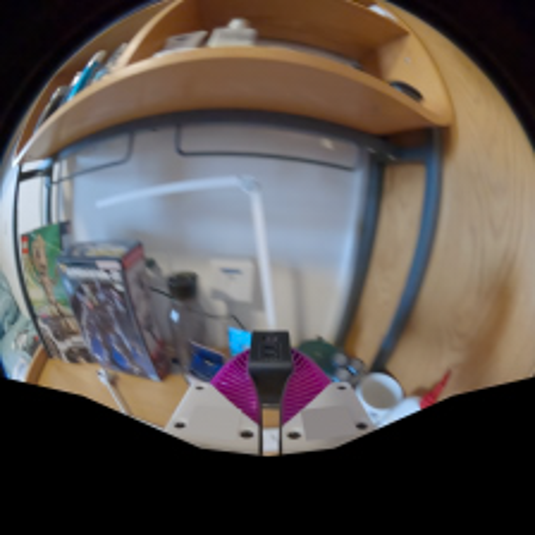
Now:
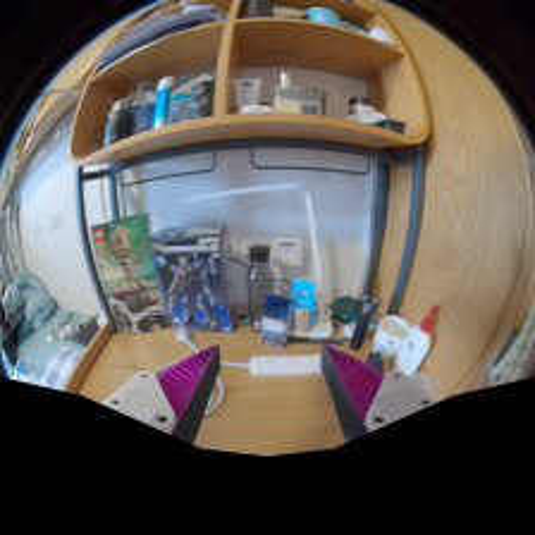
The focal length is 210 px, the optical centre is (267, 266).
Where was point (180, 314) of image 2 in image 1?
[99, 351]
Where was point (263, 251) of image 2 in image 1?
[188, 285]
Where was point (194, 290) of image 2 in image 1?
[105, 327]
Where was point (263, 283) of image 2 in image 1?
[191, 326]
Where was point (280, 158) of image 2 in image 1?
[230, 148]
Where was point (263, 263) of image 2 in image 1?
[188, 301]
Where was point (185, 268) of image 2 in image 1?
[90, 299]
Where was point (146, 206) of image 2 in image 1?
[75, 211]
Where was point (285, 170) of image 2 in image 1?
[236, 165]
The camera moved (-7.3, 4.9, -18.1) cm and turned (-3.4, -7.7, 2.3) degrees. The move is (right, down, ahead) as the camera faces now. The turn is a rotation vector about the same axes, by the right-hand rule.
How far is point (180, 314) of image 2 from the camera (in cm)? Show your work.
Same point in image 1: (99, 351)
Lens distortion: too large to triangulate
Depth ≈ 56.3 cm
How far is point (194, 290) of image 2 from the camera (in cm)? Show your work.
Same point in image 1: (105, 327)
Lens distortion: too large to triangulate
Depth ≈ 52.3 cm
